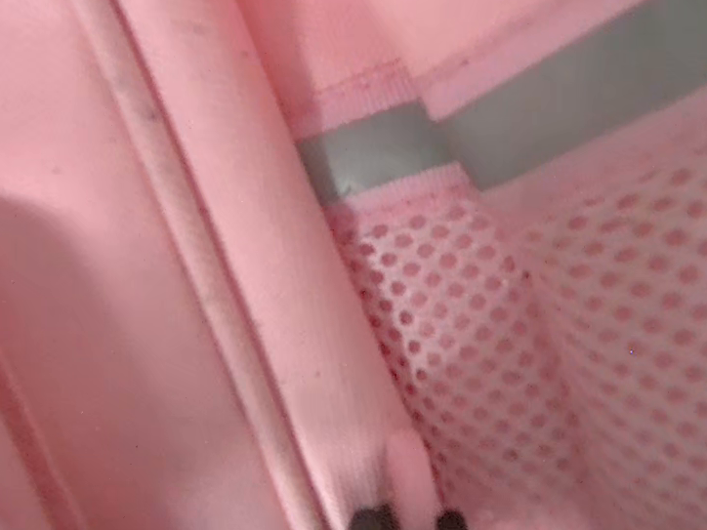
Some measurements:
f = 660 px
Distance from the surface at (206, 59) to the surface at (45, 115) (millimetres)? approximately 21mm
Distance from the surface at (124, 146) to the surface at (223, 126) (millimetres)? approximately 12mm
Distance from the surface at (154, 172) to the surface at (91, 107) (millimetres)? approximately 11mm
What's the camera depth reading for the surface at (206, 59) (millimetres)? approximately 79mm
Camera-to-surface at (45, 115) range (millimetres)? approximately 82mm
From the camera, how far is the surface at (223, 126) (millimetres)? approximately 80mm
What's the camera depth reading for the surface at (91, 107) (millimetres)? approximately 81mm
